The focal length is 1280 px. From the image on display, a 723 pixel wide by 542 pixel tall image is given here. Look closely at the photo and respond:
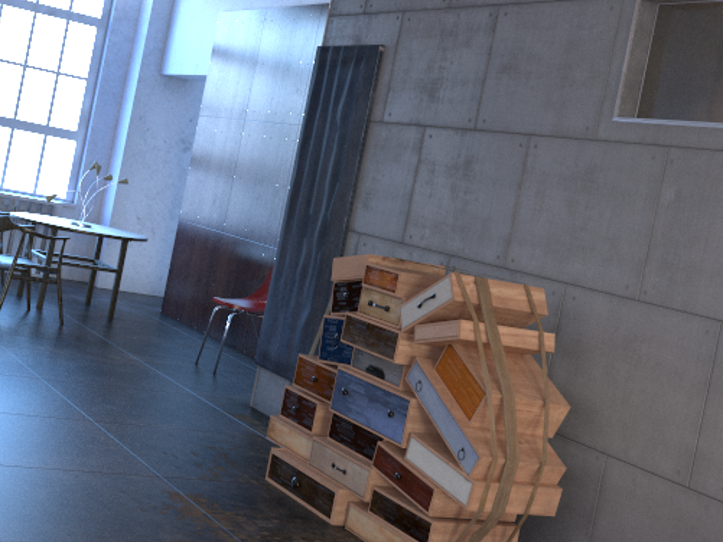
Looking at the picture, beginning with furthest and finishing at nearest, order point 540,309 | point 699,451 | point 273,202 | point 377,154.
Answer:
point 273,202 → point 377,154 → point 540,309 → point 699,451

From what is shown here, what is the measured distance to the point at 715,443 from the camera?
17.2 feet

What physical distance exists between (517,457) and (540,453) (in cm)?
21

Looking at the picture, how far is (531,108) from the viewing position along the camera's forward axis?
6566mm

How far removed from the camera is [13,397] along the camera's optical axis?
7483mm

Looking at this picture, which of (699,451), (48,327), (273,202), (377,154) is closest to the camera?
(699,451)

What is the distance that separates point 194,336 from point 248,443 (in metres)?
4.34

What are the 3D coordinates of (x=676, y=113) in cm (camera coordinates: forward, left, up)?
(583, -142, 72)

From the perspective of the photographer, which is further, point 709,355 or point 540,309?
point 540,309

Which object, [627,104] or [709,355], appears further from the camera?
[627,104]

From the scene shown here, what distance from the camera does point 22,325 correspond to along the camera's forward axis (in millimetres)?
10347

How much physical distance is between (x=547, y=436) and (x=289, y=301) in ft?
10.6

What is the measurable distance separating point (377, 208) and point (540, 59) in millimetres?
1600

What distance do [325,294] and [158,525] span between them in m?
2.82

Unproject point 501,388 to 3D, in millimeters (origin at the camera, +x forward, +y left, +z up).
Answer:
(5469, -590, -495)

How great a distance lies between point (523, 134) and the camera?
21.7ft

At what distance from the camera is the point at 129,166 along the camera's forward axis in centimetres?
1426

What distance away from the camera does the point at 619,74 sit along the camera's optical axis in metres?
6.02

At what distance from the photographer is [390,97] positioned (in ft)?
25.6

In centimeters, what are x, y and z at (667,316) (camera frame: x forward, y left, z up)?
(555, -131, -19)

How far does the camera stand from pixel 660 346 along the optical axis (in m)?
5.56

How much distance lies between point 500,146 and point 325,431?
175 cm

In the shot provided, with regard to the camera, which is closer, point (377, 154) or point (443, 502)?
point (443, 502)
